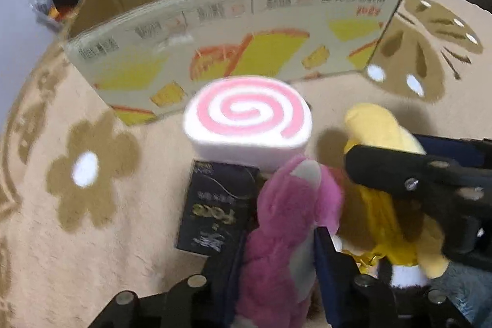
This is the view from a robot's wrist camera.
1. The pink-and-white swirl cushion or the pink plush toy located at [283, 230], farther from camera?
the pink-and-white swirl cushion
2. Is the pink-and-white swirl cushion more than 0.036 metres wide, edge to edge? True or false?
true
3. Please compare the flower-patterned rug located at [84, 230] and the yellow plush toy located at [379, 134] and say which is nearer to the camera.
the yellow plush toy
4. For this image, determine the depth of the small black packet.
0.154 metres
